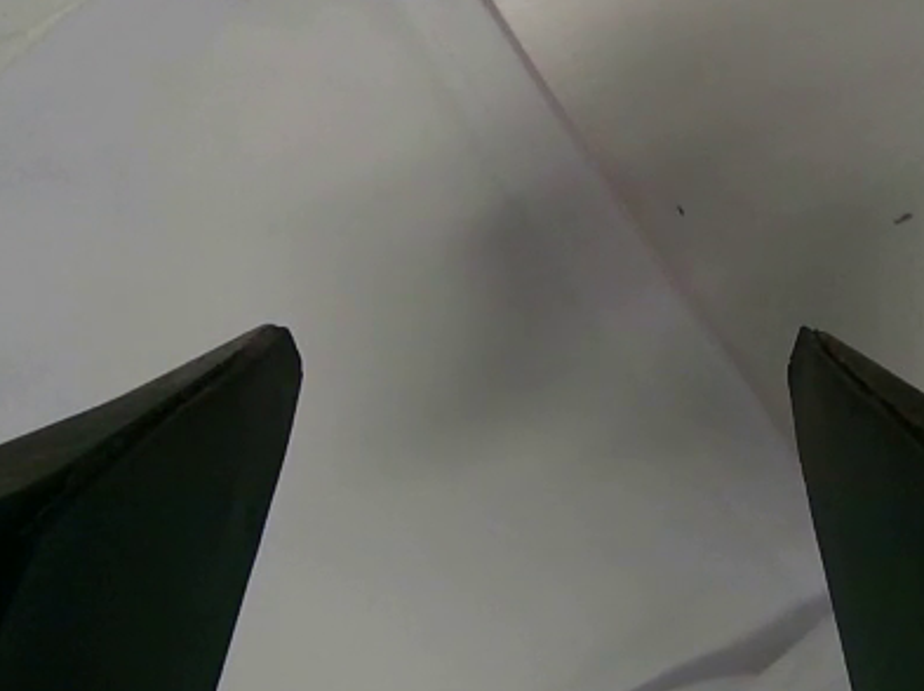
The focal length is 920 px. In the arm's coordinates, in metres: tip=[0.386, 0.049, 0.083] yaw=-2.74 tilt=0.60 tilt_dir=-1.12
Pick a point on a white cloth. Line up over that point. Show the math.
White cloth: pixel (541, 506)
Where the gripper would land: (566, 242)
Error right in the picture ~ -0.006 m
Error up in the picture ~ -0.071 m
Picture right, in the arm's axes = (cos(yaw), sin(yaw)) = (cos(-2.74), sin(-2.74)) = (-0.920, -0.391)
Picture up, in the arm's axes = (-sin(yaw), cos(yaw)) = (0.391, -0.920)
Move = error right * picture right + error up * picture up = -0.006 * (-0.920, -0.391) + (-0.071) * (0.391, -0.920) = (-0.022, 0.068) m
Target = tip + move = (0.386, 0.049) + (-0.022, 0.068) = (0.364, 0.117) m
Distance to move = sqrt((-0.022)**2 + 0.068**2) = 0.071 m
Already lined up (within 0.02 m)? 0.071 >= 0.02, so no
